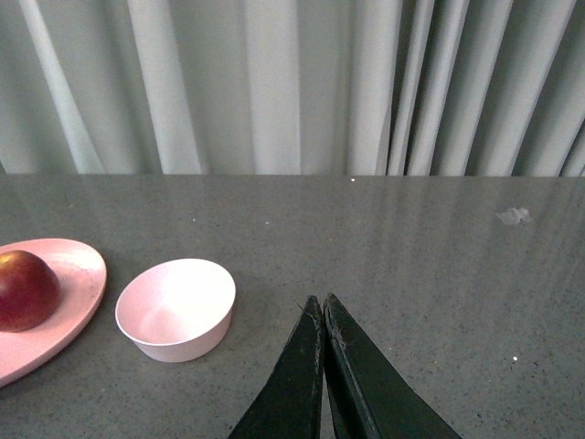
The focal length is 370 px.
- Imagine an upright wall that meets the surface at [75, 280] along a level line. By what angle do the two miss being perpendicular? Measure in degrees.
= 5
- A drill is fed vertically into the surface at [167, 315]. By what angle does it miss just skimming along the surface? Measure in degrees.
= 82
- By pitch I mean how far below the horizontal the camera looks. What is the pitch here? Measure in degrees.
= 32
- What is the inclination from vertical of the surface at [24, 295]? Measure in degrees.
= 16
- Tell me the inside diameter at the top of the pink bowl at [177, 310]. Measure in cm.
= 11.5
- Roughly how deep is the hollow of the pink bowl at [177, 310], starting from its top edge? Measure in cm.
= 3.8
